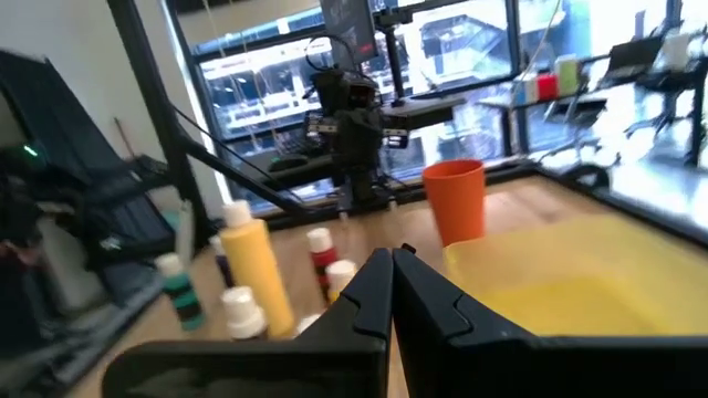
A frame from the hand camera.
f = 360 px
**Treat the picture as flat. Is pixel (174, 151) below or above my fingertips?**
Above.

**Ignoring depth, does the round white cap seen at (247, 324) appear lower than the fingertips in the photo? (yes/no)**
Yes.

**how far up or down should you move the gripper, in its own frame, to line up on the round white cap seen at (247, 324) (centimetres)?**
Down: 16.5 centimetres.

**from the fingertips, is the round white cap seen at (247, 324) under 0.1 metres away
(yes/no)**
No.

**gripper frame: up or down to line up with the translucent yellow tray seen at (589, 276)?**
Down.

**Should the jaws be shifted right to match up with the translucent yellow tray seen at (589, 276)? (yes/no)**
Yes.

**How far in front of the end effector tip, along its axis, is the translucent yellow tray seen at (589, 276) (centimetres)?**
Roughly 24.7 centimetres.

